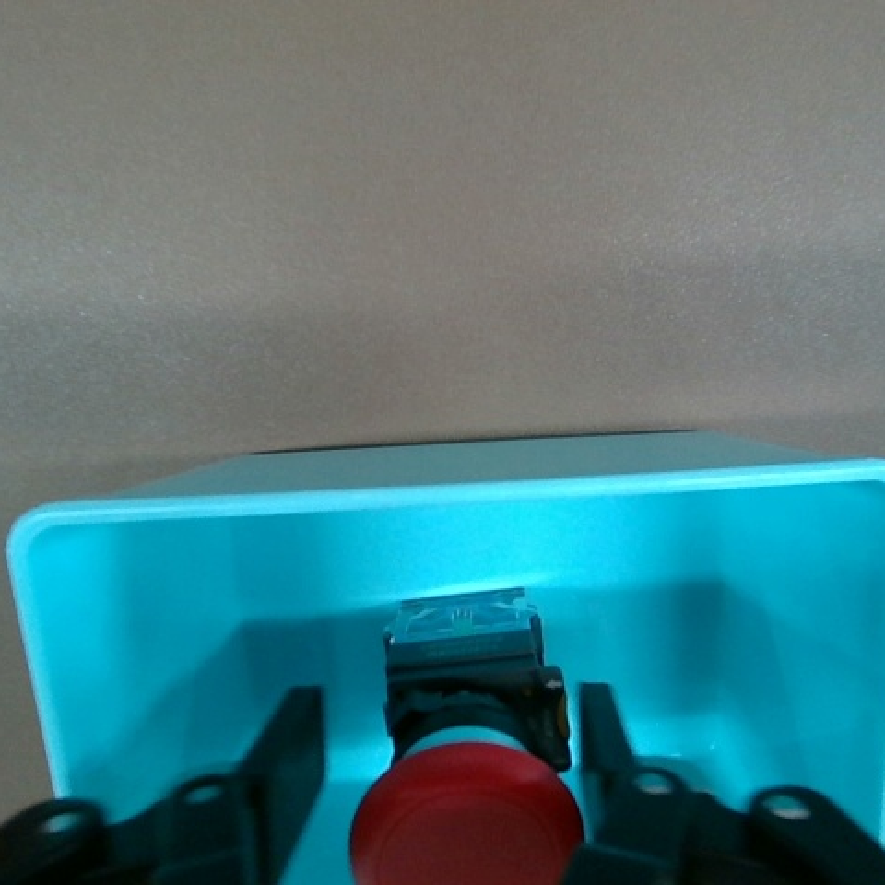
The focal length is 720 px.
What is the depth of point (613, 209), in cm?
16.8
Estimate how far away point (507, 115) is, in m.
0.163
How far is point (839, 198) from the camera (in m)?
0.170
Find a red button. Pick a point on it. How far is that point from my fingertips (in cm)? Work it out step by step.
Where the fingertips would meet: pixel (451, 720), depth ≈ 16.4 cm
Red button: pixel (463, 819), depth ≈ 10.8 cm
Ahead = object depth − fingertip depth = 10.8 − 16.4 = -5.6 cm
Right of the fingertips ≈ 0.5 cm
Down from the fingertips ≈ -0.6 cm
Distance = √(ahead² + right² + down²) = √((-5.6)² + 0.5² + (-0.6)²) = 5.7 cm
